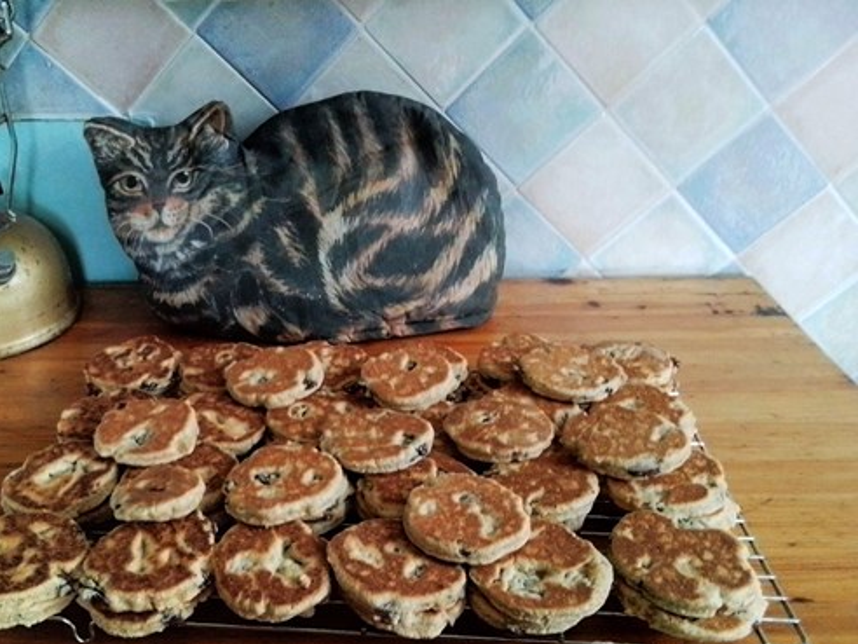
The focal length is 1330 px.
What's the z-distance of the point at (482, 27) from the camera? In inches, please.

37.1 in

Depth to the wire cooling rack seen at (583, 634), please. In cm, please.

72.2 cm

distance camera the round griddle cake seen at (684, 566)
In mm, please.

718 mm

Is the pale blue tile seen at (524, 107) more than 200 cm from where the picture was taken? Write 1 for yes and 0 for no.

0

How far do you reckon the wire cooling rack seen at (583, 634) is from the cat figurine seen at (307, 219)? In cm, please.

35.0 cm

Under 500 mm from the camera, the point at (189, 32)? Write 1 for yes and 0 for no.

0

